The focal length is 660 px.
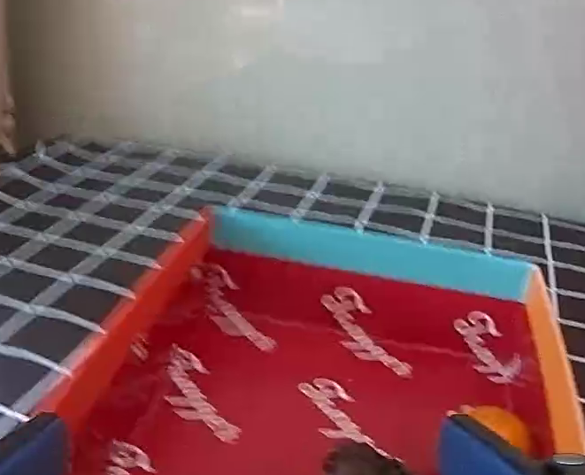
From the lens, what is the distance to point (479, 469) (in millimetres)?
122

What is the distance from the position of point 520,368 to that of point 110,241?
0.868 ft

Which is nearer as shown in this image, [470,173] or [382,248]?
[382,248]

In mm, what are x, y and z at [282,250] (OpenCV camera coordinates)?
(-5, 7, 330)

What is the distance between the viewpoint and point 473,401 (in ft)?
0.972

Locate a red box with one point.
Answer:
[125,337]

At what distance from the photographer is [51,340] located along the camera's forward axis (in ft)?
1.022

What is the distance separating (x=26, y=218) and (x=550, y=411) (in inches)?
14.17

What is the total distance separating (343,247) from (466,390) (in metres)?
0.092

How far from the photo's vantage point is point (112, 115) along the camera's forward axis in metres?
0.629

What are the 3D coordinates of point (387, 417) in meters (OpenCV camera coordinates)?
(0.042, 0.079, 0.281)

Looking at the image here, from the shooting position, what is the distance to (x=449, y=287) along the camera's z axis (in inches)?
12.55

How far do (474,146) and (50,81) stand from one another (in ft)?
1.379

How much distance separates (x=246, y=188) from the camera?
1.705ft

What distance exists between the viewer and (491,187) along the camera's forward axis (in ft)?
1.819

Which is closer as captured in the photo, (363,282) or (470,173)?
(363,282)

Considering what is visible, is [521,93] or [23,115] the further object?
[23,115]

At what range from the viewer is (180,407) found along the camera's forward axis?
274mm
